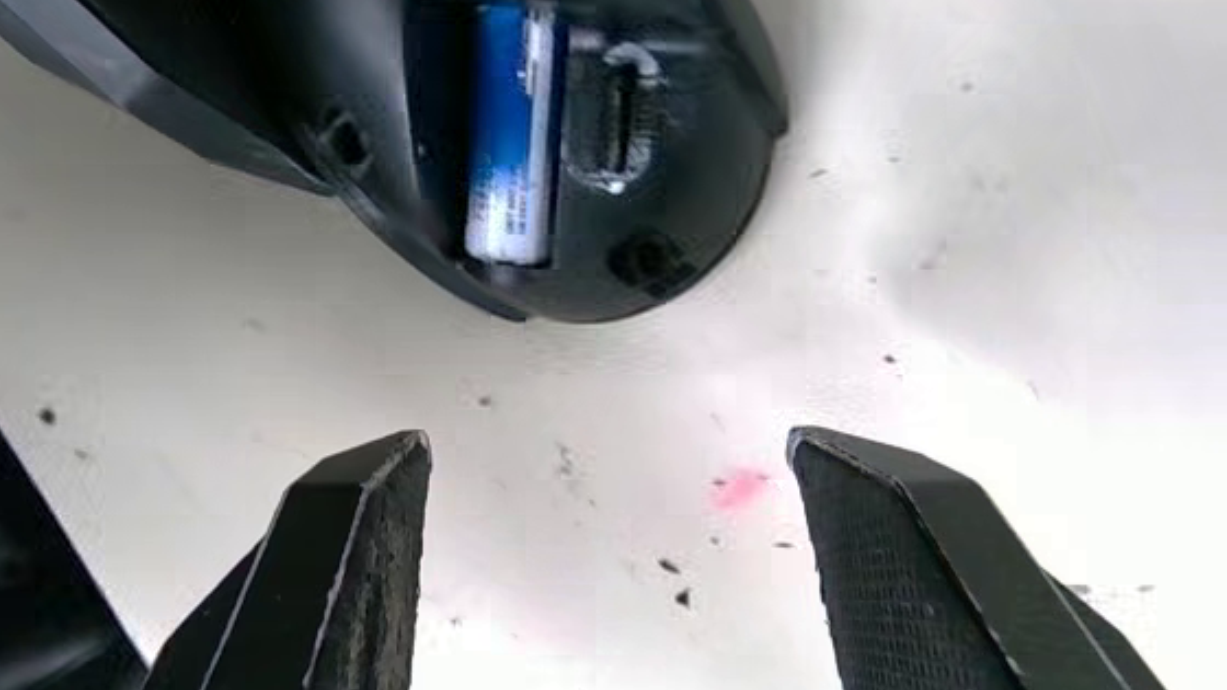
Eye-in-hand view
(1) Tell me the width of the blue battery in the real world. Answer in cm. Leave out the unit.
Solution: 1.1
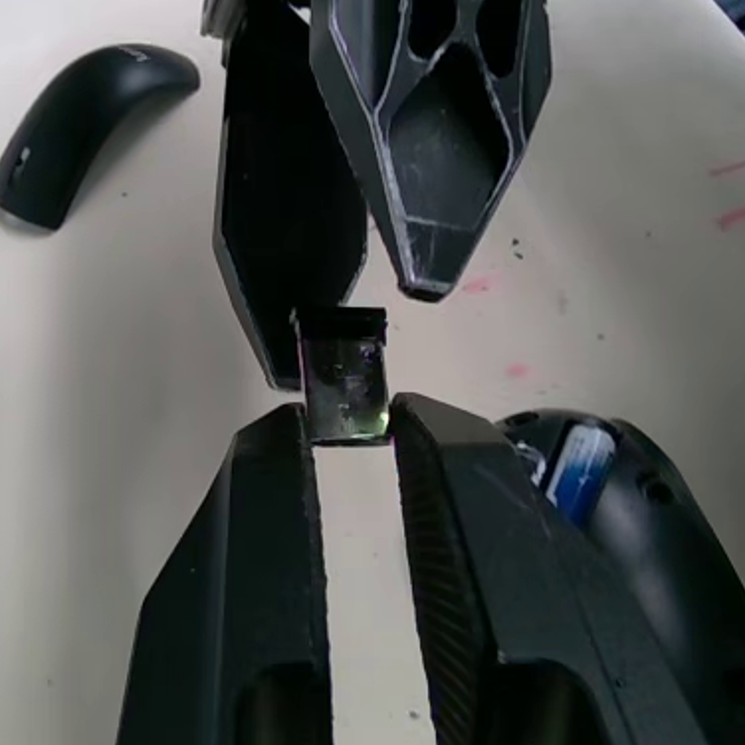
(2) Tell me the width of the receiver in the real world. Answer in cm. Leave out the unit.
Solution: 1.1
